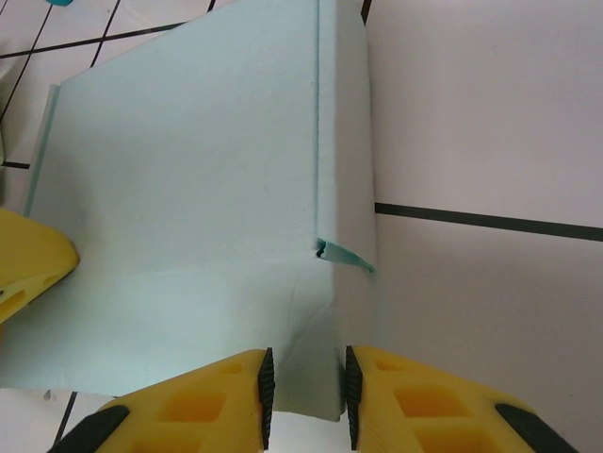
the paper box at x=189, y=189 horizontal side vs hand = Left.
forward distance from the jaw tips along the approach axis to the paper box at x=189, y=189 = 5.0 centimeters.
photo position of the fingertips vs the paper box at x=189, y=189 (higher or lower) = Lower.
